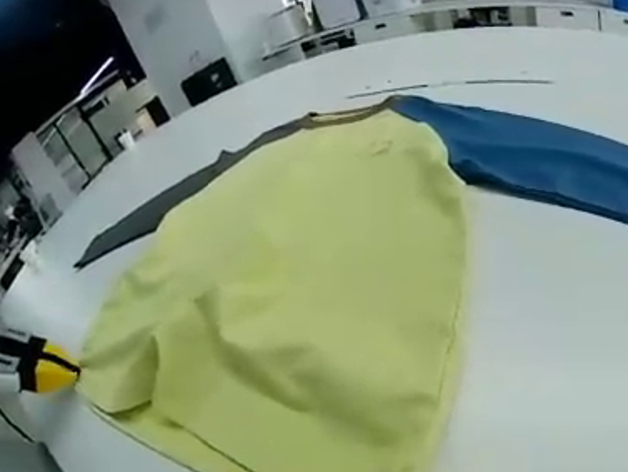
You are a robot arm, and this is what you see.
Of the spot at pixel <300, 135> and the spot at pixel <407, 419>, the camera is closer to the spot at pixel <407, 419>.
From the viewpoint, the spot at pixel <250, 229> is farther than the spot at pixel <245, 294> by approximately 74mm.
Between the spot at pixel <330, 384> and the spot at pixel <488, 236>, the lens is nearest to the spot at pixel <330, 384>.
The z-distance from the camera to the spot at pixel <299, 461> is 124mm.
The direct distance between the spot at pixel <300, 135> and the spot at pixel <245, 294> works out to 264mm.
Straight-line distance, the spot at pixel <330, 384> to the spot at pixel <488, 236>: 119mm.
